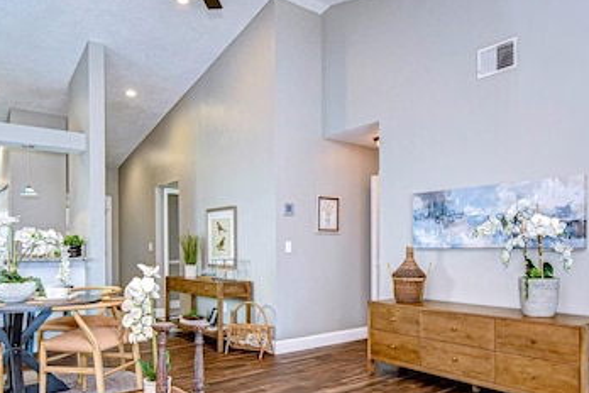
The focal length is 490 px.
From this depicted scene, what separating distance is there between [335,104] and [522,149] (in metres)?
2.40

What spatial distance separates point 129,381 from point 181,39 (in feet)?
13.2

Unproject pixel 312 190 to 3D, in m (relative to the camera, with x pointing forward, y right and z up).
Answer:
(5.75, 0.23, 0.05)

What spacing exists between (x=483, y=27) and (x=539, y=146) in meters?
1.15

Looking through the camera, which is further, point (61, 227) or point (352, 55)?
point (61, 227)

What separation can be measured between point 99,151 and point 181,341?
245 centimetres

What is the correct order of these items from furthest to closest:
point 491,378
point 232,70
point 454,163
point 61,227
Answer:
1. point 61,227
2. point 232,70
3. point 454,163
4. point 491,378

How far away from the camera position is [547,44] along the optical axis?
144 inches

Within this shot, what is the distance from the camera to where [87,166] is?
598 centimetres

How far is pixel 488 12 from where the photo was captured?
4.10 meters

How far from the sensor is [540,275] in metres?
3.29

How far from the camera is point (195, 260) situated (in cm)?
651

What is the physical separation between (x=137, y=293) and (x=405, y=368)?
9.89ft

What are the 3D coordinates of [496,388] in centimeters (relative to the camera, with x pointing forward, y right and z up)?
(330, 143, -136)

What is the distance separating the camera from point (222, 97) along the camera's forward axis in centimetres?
656

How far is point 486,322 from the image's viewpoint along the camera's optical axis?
3413 mm

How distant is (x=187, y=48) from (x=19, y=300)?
3881 millimetres

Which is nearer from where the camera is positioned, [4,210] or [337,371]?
[337,371]

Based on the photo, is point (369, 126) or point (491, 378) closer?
point (491, 378)

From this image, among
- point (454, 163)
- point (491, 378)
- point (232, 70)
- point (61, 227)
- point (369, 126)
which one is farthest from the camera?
point (61, 227)

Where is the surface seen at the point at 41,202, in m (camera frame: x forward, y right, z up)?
(7.58, -3.68, -0.12)

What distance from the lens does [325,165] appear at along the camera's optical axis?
19.3ft

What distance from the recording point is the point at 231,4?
5740mm
